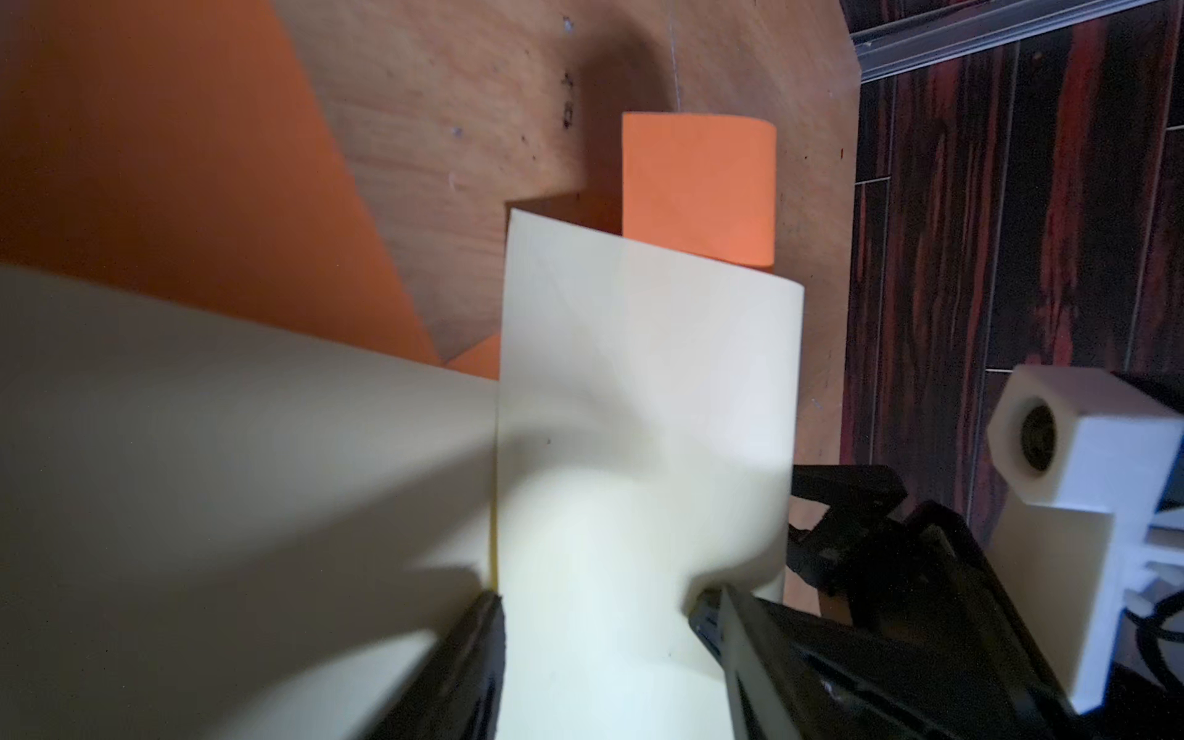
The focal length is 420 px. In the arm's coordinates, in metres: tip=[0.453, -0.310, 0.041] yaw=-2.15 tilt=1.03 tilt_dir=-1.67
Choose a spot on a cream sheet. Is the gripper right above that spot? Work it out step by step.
Cream sheet: at (647, 399)
Where the gripper would land: (580, 598)
Offset right in the image: about 0.015 m
Offset up in the image: about 0.045 m
Image right, in the arm's axes = (cos(yaw), sin(yaw)) = (cos(-2.15), sin(-2.15)) = (-0.547, -0.837)
Image up, in the arm's axes = (-sin(yaw), cos(yaw)) = (0.837, -0.547)
Move = offset right * image right + offset up * image up = 0.015 * (-0.547, -0.837) + 0.045 * (0.837, -0.547) = (0.029, -0.037) m
Goal = tip + move = (0.453, -0.310) + (0.029, -0.037) = (0.482, -0.347) m
Distance to move = sqrt(0.029^2 + (-0.037)^2) = 0.047 m
Lined up (within 0.02 m)? 0.047 >= 0.02, so no
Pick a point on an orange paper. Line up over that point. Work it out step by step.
Orange paper: at (700, 163)
Where the gripper would land: (580, 598)
Offset right in the image: about 0.021 m
Offset up in the image: about 0.097 m
Image right, in the arm's axes = (cos(yaw), sin(yaw)) = (cos(-2.15), sin(-2.15)) = (-0.547, -0.837)
Image up, in the arm's axes = (-sin(yaw), cos(yaw)) = (0.837, -0.547)
Move = offset right * image right + offset up * image up = 0.021 * (-0.547, -0.837) + 0.097 * (0.837, -0.547) = (0.070, -0.071) m
Goal = tip + move = (0.453, -0.310) + (0.070, -0.071) = (0.523, -0.381) m
Distance to move = sqrt(0.070^2 + (-0.071)^2) = 0.100 m
Lined up before the move (within 0.02 m)? 0.100 >= 0.02, so no
